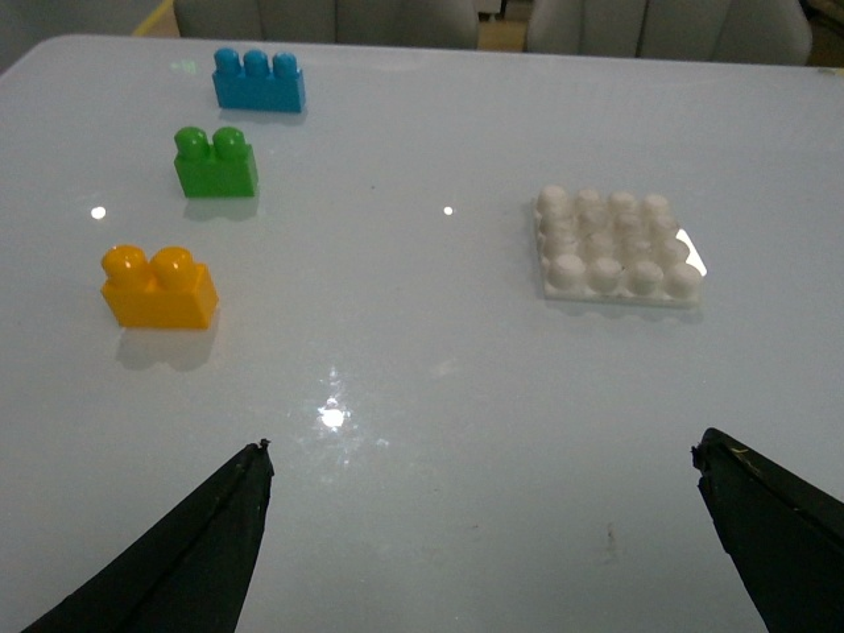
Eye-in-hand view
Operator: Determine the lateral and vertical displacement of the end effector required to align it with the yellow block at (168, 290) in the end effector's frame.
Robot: It's 178 millimeters to the left and 87 millimeters down in the gripper's frame.
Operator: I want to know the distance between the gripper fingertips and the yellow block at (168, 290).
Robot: 310 millimeters away.
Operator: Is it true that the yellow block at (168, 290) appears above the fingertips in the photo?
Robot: Yes.
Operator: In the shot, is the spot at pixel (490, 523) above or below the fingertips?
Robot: The spot at pixel (490, 523) appears below the fingertips in the shot.
